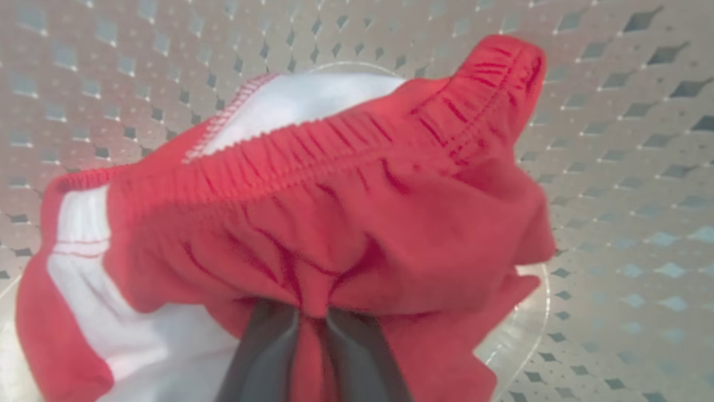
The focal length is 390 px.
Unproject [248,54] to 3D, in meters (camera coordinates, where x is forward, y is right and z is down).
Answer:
(0.175, -0.048, -0.065)

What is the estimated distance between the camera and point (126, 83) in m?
0.145

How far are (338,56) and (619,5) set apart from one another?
10.7 cm

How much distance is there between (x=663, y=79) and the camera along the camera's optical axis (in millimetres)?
119

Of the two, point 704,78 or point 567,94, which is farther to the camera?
point 567,94

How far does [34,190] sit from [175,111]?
6.7 centimetres

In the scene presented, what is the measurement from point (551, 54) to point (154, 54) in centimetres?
13.9

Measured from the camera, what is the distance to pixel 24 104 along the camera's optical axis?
0.394ft

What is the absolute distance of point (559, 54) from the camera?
0.134 m

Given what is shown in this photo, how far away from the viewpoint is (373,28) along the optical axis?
0.169m

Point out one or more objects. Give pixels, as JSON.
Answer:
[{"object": "elastic hem", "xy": [320, 147]}]

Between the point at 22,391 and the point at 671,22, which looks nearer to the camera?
the point at 671,22

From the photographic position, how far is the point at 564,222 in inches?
6.72

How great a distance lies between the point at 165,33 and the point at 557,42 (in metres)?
0.133

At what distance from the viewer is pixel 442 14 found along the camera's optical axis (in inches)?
5.93

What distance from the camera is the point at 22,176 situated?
0.138 metres

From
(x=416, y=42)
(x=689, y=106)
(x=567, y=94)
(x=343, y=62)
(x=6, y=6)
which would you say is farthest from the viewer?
(x=343, y=62)

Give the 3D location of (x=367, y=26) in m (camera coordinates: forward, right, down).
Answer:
(0.170, 0.004, -0.072)
